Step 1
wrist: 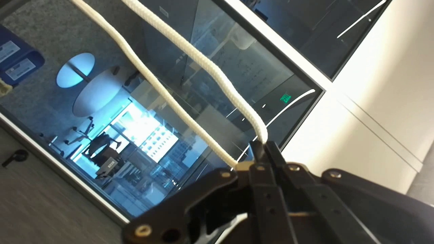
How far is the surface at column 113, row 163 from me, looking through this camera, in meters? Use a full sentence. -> Looking through the camera, the surface at column 113, row 163 is about 2.05 m away.
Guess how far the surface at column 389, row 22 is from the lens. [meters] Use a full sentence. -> From the lens, the surface at column 389, row 22 is about 2.59 m away.
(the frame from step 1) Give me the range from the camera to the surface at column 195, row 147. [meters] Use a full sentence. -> From the look of it, the surface at column 195, row 147 is 4.74 m from the camera.
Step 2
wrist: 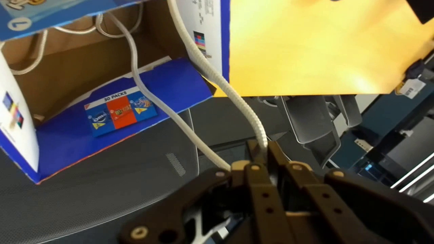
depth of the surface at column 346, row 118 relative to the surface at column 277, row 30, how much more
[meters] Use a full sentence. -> The surface at column 346, row 118 sits deeper in the scene than the surface at column 277, row 30, by 0.97 m.
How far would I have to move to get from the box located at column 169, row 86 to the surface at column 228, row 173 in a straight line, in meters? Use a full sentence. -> The vector from the box located at column 169, row 86 to the surface at column 228, row 173 has a length of 0.25 m.
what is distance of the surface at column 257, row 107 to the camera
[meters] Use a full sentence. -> Seen from the camera, the surface at column 257, row 107 lies at a depth of 3.35 m.
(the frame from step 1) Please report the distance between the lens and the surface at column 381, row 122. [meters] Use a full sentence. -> Relative to the camera, the surface at column 381, row 122 sits at a depth of 2.35 m.
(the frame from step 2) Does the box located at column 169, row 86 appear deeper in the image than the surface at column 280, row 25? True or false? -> False.
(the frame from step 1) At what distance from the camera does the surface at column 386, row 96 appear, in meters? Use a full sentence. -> From the look of it, the surface at column 386, row 96 is 2.42 m from the camera.
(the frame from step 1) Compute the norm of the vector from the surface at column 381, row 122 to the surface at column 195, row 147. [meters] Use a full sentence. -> Measured point to point, the surface at column 381, row 122 and the surface at column 195, row 147 are 3.14 m apart.
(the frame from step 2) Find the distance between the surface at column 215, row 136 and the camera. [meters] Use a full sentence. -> From the lens, the surface at column 215, row 136 is about 3.37 m away.
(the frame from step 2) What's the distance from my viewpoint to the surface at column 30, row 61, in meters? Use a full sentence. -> Looking through the camera, the surface at column 30, row 61 is about 0.39 m away.
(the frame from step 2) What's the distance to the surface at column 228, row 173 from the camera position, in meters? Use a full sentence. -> The range from the camera to the surface at column 228, row 173 is 0.12 m.
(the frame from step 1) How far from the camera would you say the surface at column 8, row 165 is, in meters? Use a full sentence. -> Along the camera's viewing axis, the surface at column 8, row 165 is 1.76 m out.
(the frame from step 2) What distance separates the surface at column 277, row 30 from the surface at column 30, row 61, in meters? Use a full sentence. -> The surface at column 277, row 30 and the surface at column 30, row 61 sit about 0.63 m from each other.
